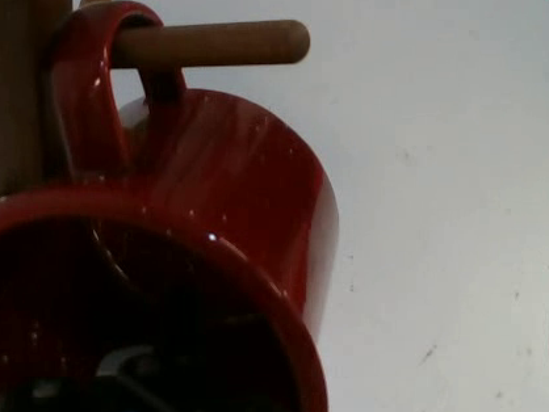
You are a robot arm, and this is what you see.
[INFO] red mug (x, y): (241, 193)
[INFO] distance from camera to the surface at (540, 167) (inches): 21.6
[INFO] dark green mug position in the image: can't see any dark green mug
